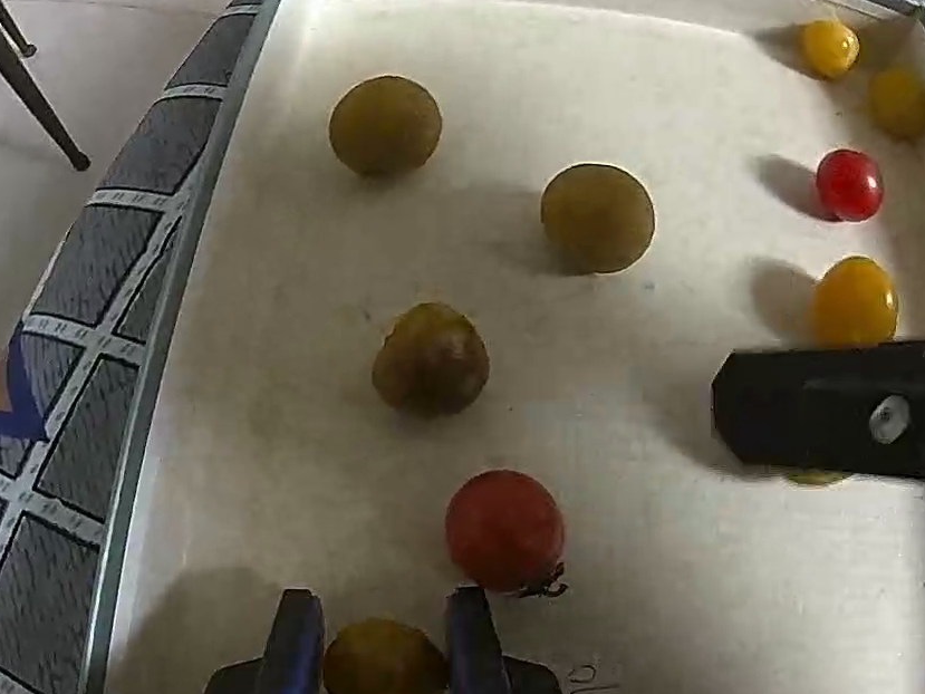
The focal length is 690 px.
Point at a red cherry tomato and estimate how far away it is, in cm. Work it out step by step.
Location: (504, 523)
Edge pixels: (504, 470), (504, 591)
Apparent size = 591 - 470 = 121 px
Actual size ≈ 2.2 cm
Distance from the camera = focal length × actual size / apparent size = 690 × 2.2 / 121 = 12.5 cm
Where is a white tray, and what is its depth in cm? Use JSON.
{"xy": [741, 624], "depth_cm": 12.3}
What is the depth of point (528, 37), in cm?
18.2
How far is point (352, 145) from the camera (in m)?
0.15
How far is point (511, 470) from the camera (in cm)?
13.8
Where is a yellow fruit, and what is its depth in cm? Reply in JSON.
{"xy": [902, 105], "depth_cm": 15.4}
